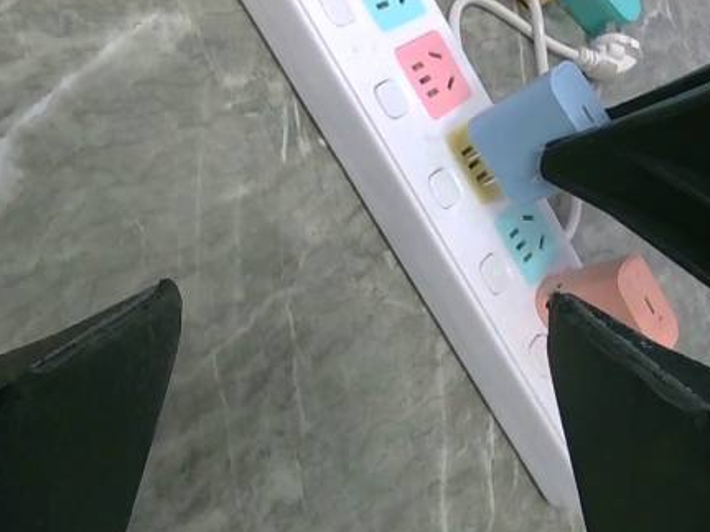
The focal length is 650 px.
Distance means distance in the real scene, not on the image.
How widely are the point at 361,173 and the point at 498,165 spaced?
5.5 cm

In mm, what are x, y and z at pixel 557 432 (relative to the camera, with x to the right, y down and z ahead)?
(85, 70, 272)

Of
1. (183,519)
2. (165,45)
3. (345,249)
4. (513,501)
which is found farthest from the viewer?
(513,501)

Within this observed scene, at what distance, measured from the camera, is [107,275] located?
205 mm

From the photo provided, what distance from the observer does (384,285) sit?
0.887 feet

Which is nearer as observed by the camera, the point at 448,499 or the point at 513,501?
the point at 448,499

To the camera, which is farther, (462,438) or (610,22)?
(610,22)

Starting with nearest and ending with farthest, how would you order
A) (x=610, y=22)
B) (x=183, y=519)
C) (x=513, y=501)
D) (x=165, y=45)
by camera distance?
(x=183, y=519) < (x=165, y=45) < (x=513, y=501) < (x=610, y=22)

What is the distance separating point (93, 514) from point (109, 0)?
179 mm

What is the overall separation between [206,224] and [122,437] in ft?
0.377

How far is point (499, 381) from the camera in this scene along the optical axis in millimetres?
273

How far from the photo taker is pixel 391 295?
0.272 m

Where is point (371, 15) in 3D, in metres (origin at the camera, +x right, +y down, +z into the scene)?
(0.007, -0.102, 0.257)

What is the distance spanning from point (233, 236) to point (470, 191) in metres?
0.101

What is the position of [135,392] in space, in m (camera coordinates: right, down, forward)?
(-0.042, 0.024, 0.129)

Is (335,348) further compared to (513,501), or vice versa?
(513,501)

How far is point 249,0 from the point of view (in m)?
0.248

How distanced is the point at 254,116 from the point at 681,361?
19.0 cm

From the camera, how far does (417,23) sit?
0.273m

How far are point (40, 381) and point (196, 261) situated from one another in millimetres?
130

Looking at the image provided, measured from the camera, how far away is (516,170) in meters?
0.246

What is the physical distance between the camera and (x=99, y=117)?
213 millimetres

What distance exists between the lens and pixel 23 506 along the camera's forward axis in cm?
9.2
